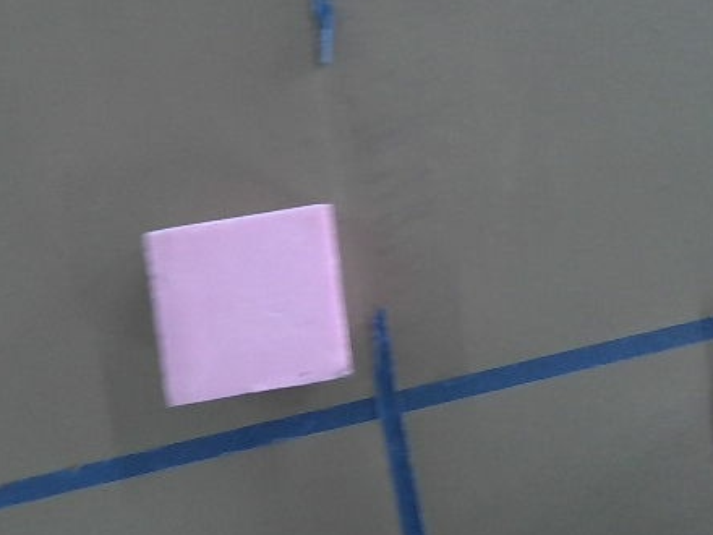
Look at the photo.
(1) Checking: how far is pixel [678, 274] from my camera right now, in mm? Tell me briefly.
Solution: Somewhere near 324 mm.
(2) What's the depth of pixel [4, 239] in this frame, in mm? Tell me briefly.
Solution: I'd say 293 mm.
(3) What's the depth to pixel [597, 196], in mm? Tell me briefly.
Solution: Pixel [597, 196] sits about 319 mm away.
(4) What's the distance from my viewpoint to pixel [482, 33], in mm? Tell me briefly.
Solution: I'd estimate 309 mm.
